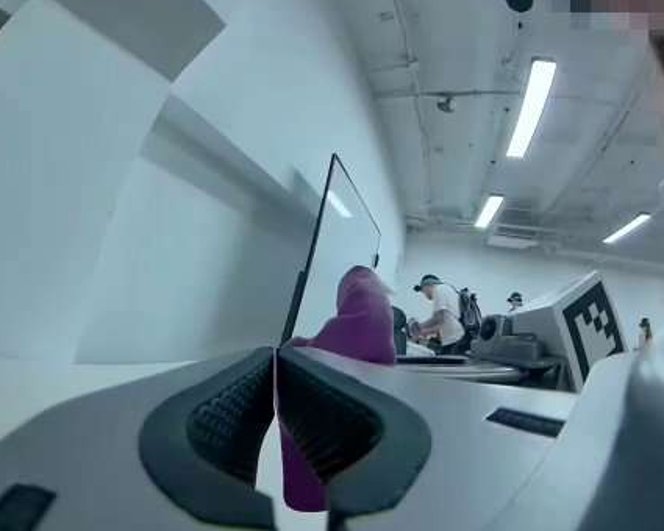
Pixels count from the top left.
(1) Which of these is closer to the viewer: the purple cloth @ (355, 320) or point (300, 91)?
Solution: purple cloth @ (355, 320)
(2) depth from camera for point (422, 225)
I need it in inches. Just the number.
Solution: 198.5
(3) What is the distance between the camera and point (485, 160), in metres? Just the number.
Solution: 2.995
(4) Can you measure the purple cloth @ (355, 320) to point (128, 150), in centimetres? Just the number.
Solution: 55.0
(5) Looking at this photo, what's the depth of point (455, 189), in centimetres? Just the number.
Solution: 385.8
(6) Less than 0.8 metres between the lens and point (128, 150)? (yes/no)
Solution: yes
